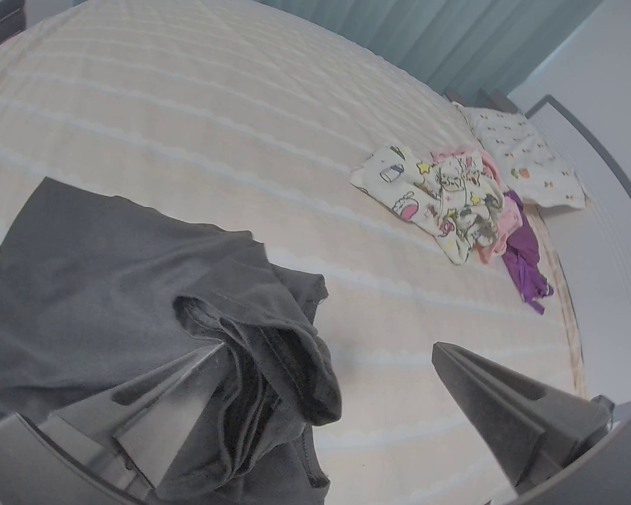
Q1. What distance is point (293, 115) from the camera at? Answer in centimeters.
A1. 30.7 centimeters

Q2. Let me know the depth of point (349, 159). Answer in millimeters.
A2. 311 millimeters

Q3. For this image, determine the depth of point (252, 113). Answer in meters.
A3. 0.275 meters

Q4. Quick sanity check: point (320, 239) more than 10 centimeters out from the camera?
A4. yes

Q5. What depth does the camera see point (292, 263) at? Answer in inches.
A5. 8.2 inches

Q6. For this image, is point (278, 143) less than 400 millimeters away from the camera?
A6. yes

